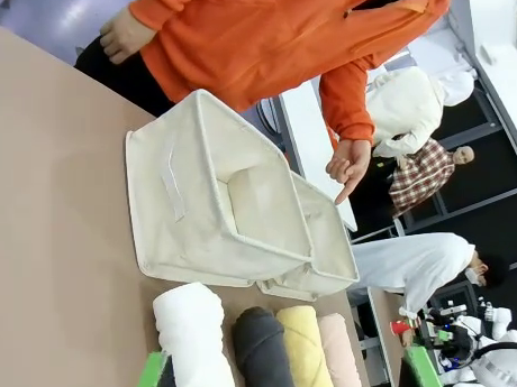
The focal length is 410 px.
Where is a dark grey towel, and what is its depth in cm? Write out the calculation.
Location: (262, 358)
Edge pixels: (245, 380), (290, 370)
Apparent size = sqrt((290 - 245)**2 + (380 - 370)**2) = 46 px
Real size ~ 7.0 cm
Distance = focal length * real size / apparent size = 410 * 7.0 / 46 = 62.4 cm
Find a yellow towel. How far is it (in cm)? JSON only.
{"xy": [301, 335], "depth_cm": 73.4}
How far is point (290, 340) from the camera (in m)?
0.738
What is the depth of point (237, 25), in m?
0.642
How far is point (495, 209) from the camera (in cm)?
421.4
